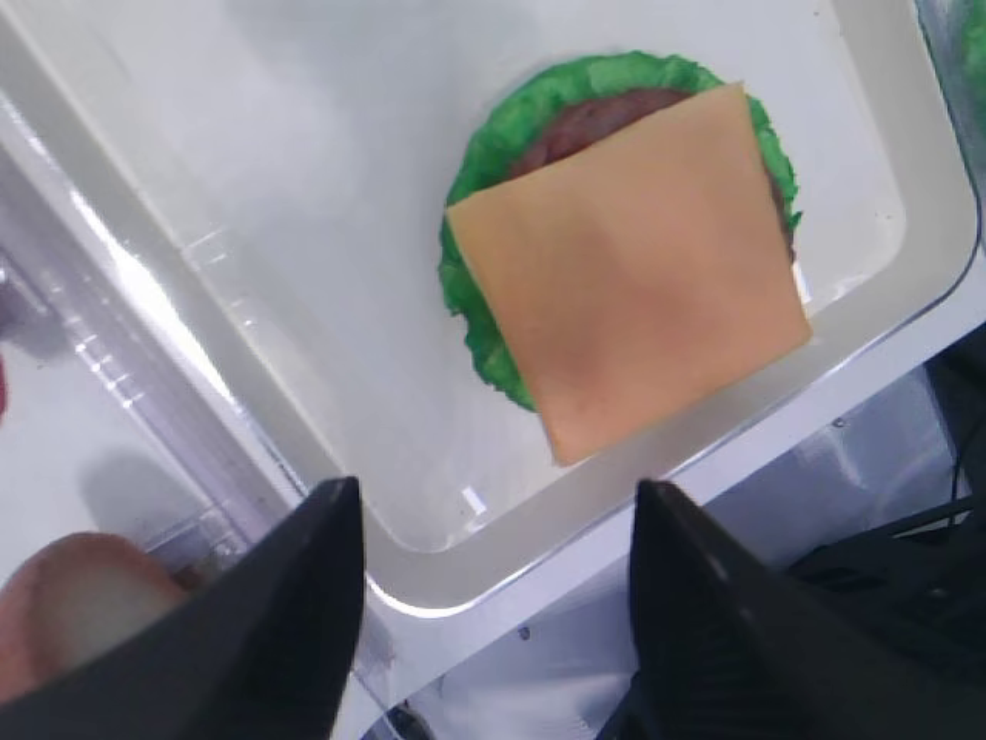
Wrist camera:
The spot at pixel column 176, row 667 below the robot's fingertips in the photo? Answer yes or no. yes
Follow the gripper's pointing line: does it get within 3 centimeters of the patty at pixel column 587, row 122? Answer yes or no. no
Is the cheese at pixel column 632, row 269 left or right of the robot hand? right
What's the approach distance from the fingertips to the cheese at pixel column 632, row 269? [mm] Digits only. 98
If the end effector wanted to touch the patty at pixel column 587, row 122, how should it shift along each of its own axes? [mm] right by 25, then up by 49, then forward by 109
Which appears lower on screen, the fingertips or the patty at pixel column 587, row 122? the fingertips
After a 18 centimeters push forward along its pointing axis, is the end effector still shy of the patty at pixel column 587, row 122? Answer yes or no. no
